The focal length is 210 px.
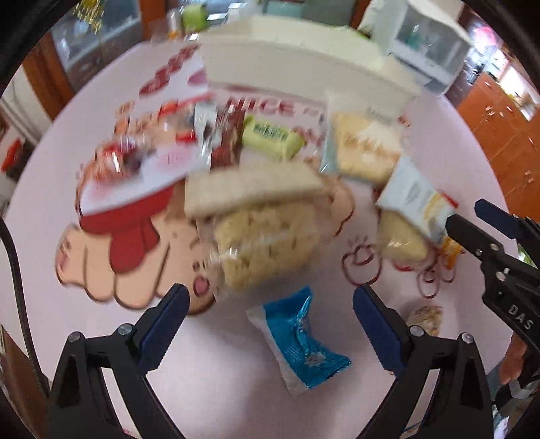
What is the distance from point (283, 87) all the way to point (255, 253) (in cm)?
23.7

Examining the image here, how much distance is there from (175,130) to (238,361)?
24.9cm

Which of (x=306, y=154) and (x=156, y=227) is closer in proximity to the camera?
(x=156, y=227)

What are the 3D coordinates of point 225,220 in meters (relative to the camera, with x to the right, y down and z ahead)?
(-0.031, -0.006, 0.146)

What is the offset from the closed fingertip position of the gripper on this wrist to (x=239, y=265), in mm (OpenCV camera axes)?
(-19, -11, 3)

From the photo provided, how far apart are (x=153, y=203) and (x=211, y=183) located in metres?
0.070

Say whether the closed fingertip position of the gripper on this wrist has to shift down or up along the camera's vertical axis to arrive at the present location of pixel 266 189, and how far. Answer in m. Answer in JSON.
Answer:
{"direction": "up", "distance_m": 0.063}

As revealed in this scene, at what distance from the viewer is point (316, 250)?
146 millimetres

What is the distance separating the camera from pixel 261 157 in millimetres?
207

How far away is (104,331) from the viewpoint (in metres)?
0.127

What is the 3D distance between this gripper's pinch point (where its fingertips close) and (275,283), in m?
0.032

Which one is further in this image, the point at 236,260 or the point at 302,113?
the point at 302,113

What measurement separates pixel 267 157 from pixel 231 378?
0.679 ft

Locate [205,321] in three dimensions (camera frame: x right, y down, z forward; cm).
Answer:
(-4.9, 7.2, 14.5)

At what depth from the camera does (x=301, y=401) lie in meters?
0.125

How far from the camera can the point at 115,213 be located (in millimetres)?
169

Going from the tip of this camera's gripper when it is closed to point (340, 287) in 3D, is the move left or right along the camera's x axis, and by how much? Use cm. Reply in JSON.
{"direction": "right", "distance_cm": 6.1}

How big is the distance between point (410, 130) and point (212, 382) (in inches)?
17.17

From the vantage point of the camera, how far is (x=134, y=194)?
0.586 feet

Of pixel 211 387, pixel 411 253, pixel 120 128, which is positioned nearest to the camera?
pixel 211 387

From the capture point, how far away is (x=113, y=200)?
174 mm

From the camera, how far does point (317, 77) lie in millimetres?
210

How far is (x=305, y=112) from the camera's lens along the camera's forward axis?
24.5 cm

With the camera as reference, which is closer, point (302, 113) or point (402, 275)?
point (402, 275)

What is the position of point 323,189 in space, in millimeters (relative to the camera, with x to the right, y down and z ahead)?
(42, -30, 156)

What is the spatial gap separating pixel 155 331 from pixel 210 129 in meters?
0.180

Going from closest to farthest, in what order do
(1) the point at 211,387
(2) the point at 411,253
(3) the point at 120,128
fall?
(1) the point at 211,387, (2) the point at 411,253, (3) the point at 120,128
